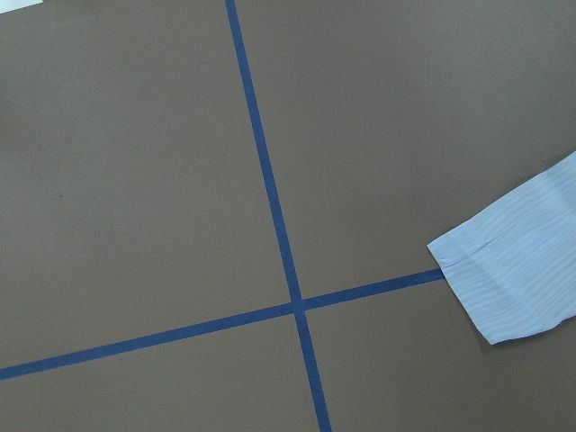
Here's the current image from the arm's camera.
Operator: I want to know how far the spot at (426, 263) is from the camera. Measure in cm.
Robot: 38.2 centimetres
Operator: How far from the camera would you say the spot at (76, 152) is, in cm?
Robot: 43.3 centimetres
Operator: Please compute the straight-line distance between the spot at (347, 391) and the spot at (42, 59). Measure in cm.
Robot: 47.0 centimetres
